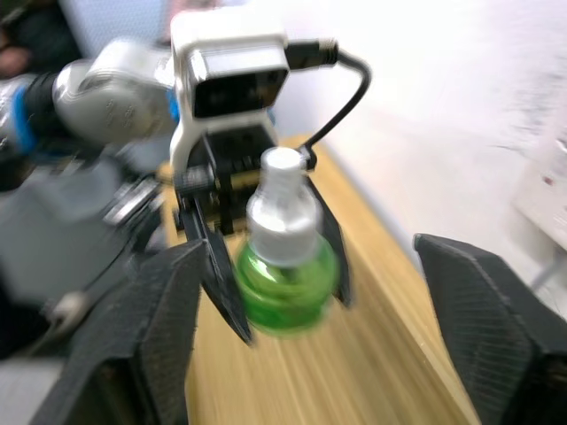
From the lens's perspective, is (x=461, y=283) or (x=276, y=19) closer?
(x=461, y=283)

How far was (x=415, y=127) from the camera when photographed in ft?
1.256

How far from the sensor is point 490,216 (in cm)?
30.5

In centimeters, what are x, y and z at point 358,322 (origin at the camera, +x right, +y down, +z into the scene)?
(7.7, 11.6, 36.2)

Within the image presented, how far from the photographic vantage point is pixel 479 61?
27.9cm

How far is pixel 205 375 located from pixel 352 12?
0.469m

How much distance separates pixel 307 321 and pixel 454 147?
26.4 cm

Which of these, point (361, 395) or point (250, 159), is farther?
point (361, 395)

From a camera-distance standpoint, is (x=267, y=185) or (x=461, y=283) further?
(x=267, y=185)

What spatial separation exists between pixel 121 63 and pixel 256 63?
0.145m

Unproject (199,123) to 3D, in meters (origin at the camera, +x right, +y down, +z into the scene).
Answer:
(-0.046, -0.048, 0.184)

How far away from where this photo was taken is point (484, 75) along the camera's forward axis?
0.278 meters

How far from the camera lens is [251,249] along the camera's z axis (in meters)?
0.141

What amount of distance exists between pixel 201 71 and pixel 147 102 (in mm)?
132

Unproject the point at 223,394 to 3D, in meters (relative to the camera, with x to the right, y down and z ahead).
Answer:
(-0.056, 0.165, 0.311)

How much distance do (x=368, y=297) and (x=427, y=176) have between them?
0.150m

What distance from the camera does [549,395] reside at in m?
0.060

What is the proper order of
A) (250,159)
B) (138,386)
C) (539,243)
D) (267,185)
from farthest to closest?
1. (539,243)
2. (250,159)
3. (267,185)
4. (138,386)

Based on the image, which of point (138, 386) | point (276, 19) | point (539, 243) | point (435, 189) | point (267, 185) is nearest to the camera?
point (138, 386)

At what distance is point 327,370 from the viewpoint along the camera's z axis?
12.83 inches

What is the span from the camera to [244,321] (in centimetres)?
14.7

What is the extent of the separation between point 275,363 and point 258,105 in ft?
0.830

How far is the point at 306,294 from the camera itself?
140 millimetres
